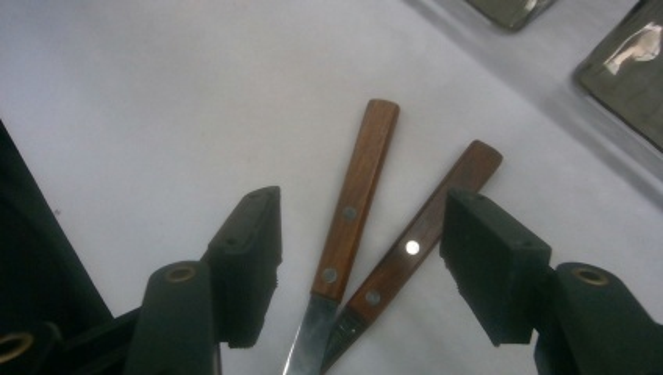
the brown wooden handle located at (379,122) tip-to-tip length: 9.6 cm.
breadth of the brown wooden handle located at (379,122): 1.4 cm.
